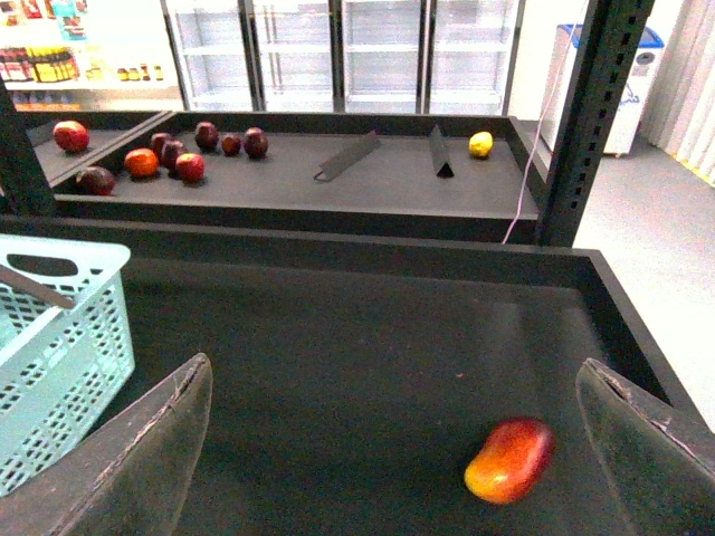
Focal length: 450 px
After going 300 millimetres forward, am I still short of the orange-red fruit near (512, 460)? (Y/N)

N

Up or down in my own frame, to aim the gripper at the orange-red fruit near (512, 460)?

down

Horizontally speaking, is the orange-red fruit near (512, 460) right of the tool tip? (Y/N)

Y

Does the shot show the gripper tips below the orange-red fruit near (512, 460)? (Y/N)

N

